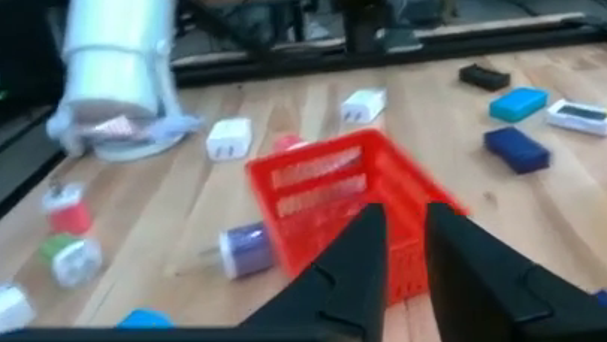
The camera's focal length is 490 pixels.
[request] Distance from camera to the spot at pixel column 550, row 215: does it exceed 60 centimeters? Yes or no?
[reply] no
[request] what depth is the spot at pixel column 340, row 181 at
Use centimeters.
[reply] approximately 41.0 centimeters
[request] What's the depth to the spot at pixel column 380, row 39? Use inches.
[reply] approximately 28.3 inches
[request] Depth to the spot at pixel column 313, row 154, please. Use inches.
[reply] approximately 15.8 inches
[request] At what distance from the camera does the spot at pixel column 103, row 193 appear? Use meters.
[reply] approximately 0.511 meters
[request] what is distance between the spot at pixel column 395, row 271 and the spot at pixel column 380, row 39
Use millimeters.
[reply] approximately 506 millimeters
